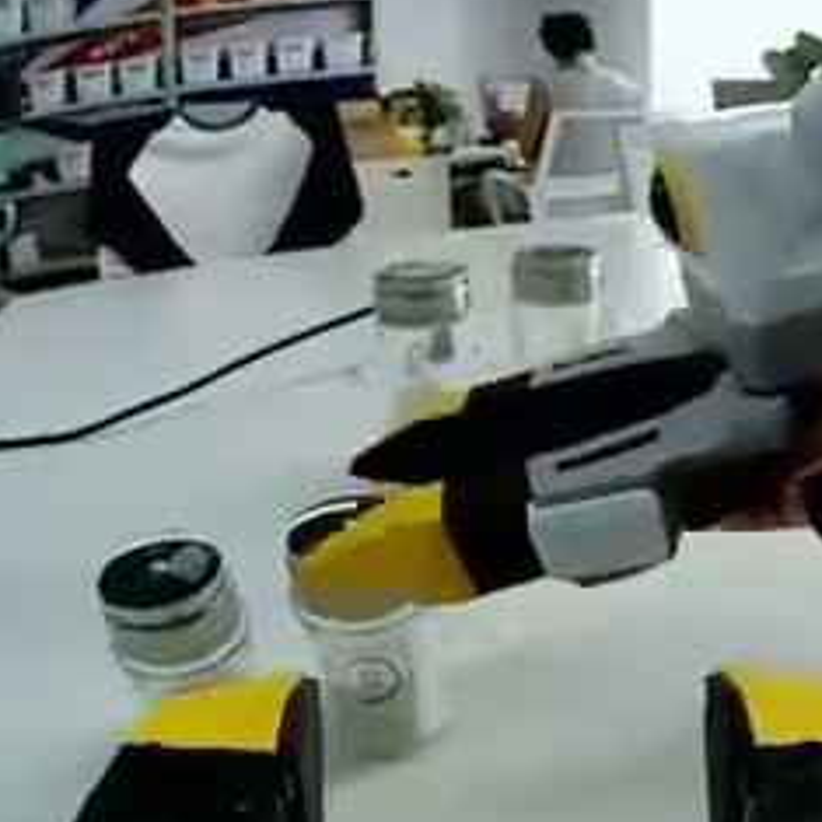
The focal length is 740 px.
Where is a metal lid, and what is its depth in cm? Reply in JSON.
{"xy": [554, 274], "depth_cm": 42.7}
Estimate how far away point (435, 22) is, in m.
4.92
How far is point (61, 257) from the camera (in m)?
4.27
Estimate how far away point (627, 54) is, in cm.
445.7
